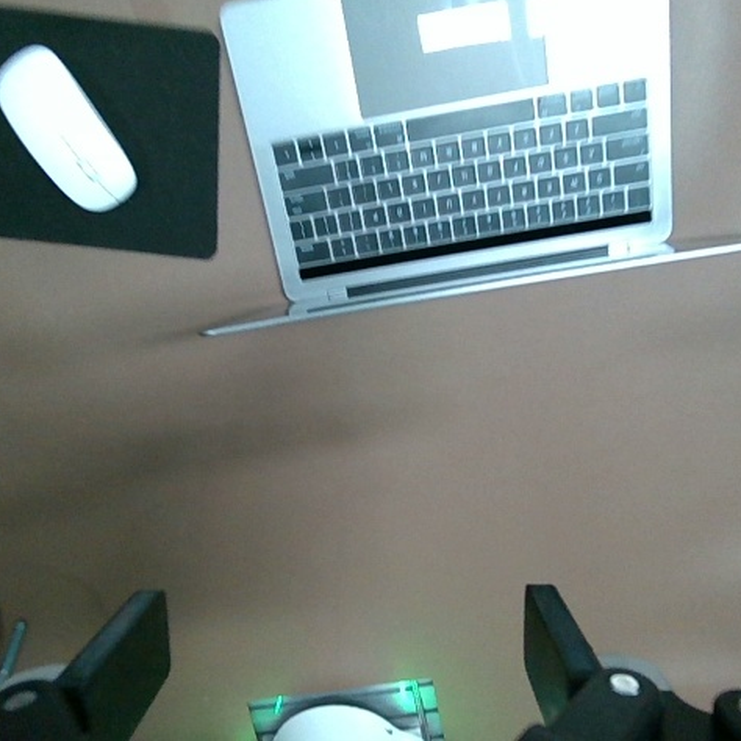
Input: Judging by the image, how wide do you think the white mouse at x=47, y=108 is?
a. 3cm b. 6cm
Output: b.
